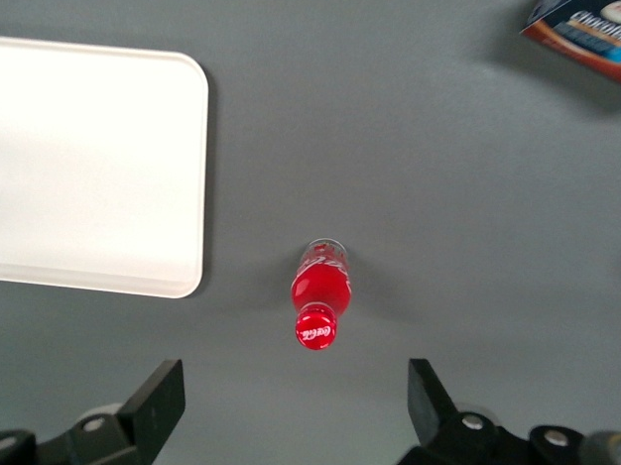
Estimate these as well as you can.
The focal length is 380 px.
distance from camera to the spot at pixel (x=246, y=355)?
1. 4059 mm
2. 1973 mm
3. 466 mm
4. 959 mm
3
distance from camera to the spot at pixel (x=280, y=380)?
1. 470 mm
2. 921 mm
1
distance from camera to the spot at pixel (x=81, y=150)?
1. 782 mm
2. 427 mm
2
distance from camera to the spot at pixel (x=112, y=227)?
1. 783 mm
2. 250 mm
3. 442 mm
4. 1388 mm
3
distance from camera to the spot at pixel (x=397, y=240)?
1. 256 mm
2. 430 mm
2
